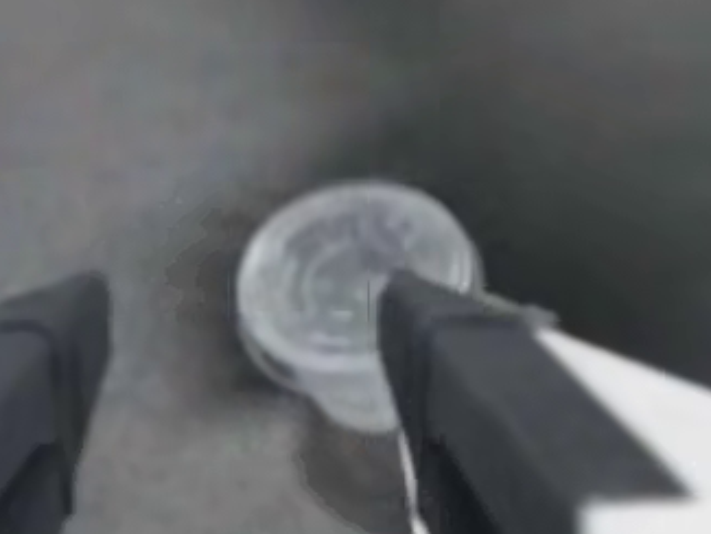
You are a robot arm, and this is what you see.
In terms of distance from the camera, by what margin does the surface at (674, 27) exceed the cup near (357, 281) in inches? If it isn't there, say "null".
3.2 in
